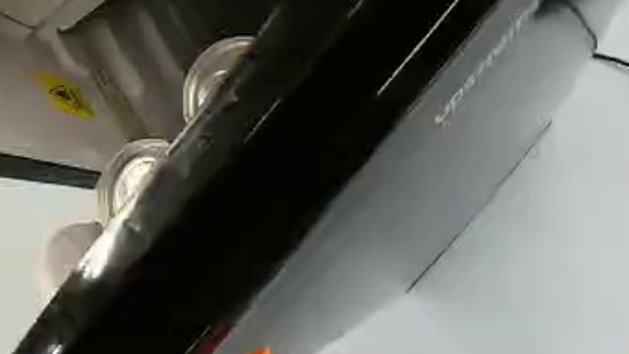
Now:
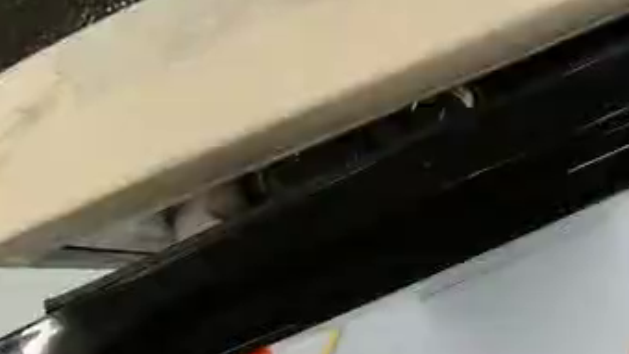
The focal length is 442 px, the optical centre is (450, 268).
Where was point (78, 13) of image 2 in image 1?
out of view
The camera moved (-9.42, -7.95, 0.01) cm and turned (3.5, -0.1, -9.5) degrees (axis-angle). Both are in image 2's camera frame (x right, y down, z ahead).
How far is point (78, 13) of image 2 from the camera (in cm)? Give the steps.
Same point in image 1: out of view, so can't triangulate
Estimated depth ≈ 13.4 cm
